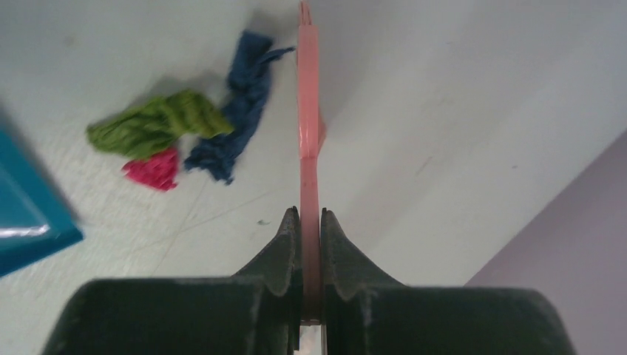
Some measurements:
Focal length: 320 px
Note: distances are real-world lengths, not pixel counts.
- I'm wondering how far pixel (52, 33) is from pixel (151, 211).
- ~14.3 cm
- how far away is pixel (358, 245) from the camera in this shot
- ~37.9 cm
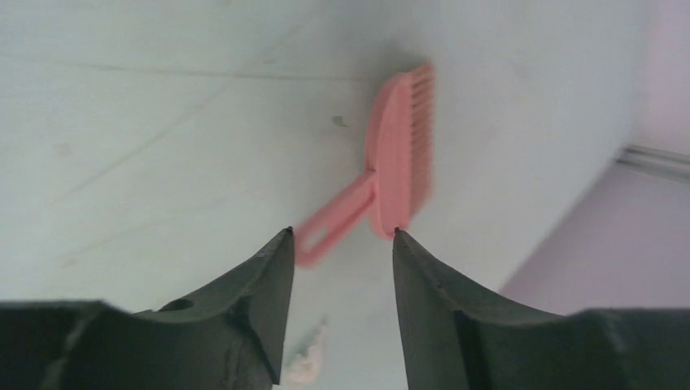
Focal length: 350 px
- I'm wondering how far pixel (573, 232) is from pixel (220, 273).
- ~53.4 cm
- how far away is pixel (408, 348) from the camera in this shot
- ~11.0 cm
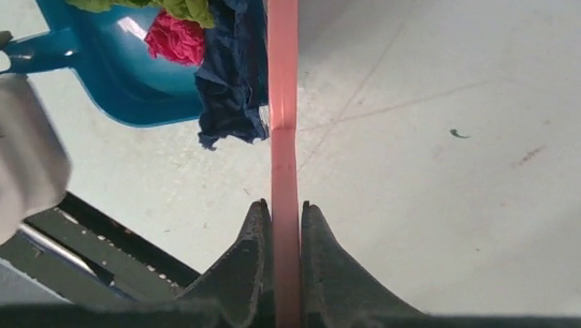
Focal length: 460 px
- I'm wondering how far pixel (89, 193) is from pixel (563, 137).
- ~36.7 cm
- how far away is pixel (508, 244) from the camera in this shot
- ~32.9 cm
